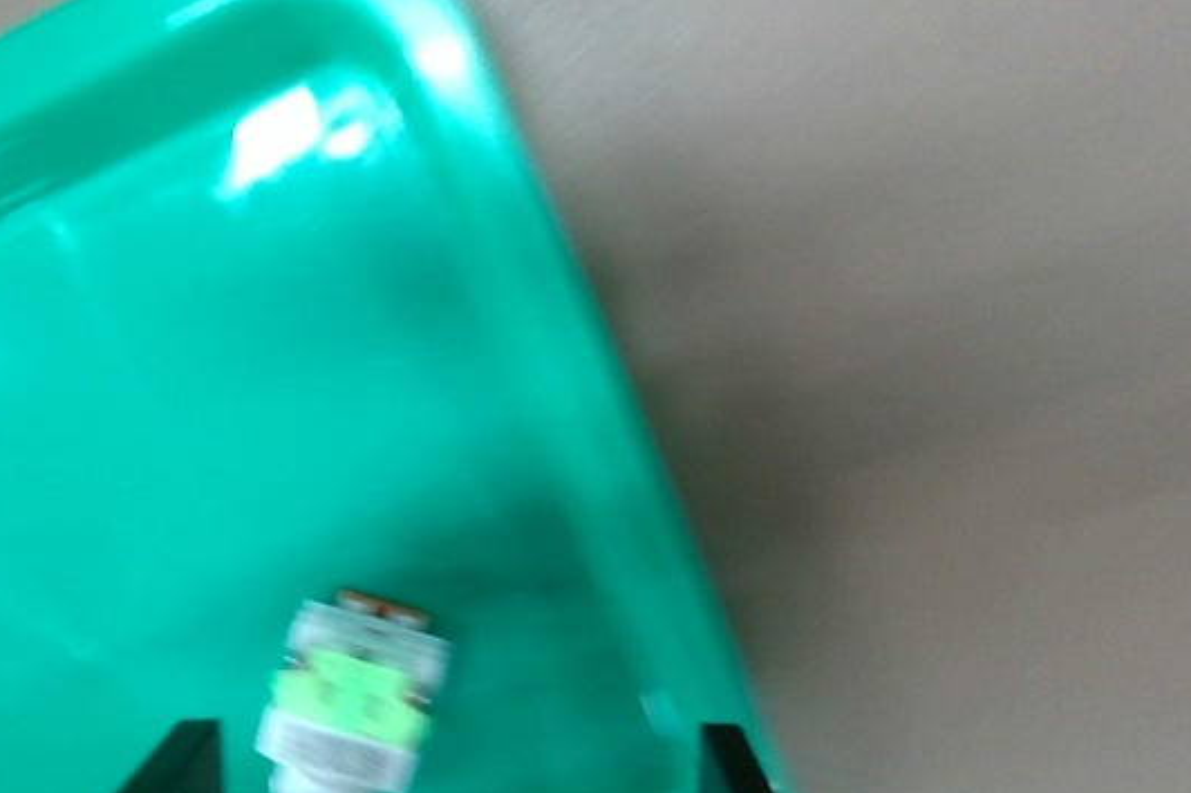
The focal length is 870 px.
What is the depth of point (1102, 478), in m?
0.22
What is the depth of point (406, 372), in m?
0.22
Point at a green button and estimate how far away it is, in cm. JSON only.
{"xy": [350, 708], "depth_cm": 21.3}
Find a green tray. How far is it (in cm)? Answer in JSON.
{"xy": [19, 435], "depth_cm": 22.6}
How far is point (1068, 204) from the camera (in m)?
0.20
